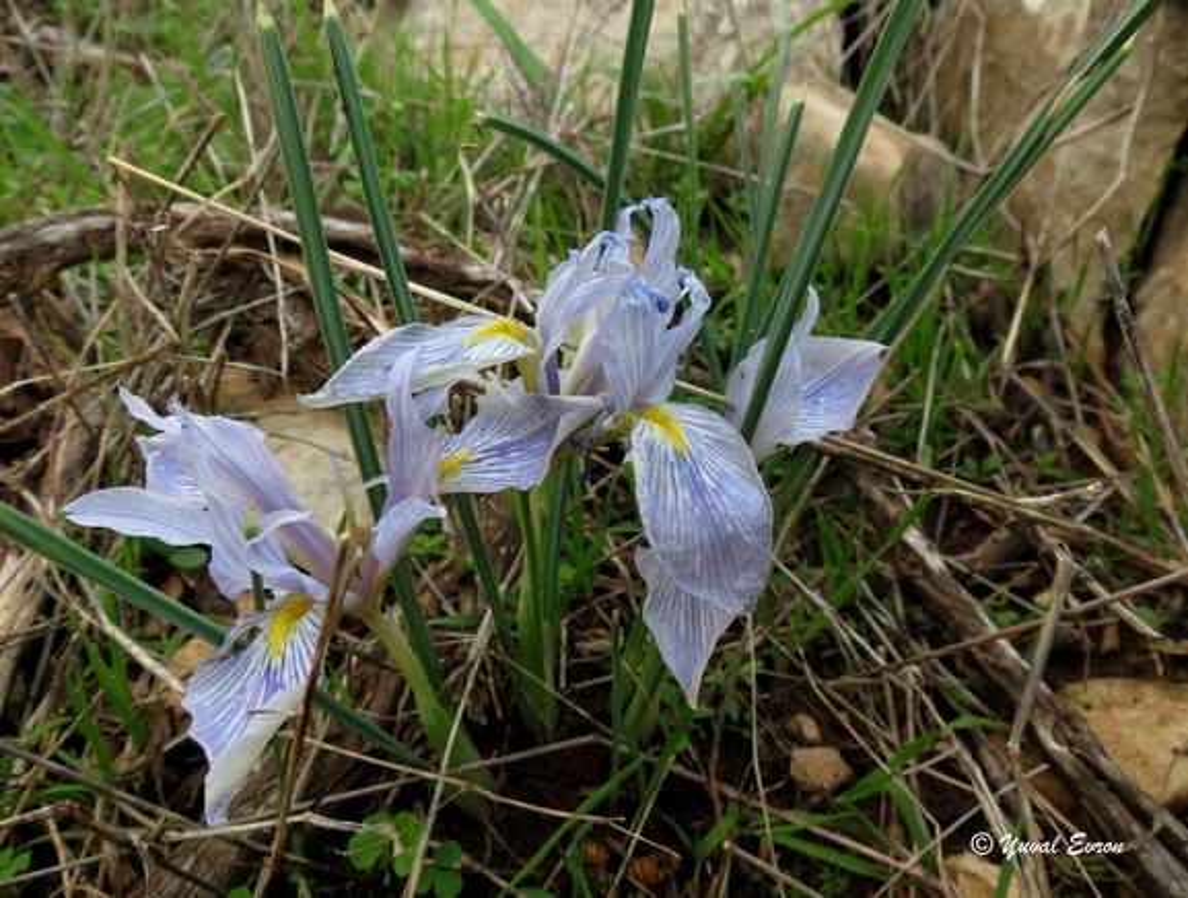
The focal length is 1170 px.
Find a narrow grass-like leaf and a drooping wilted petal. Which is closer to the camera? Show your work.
Narrow grass-like leaf: at (766, 231), depth ≈ 27.5 cm
Drooping wilted petal: at (431, 357), depth ≈ 24.0 cm
Compare the depths: 24.0 < 27.5
Answer: drooping wilted petal
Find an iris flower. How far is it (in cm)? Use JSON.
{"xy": [641, 412], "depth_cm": 24.2}
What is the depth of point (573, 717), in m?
0.315
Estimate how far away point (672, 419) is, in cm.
24.0
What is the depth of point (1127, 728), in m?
0.344
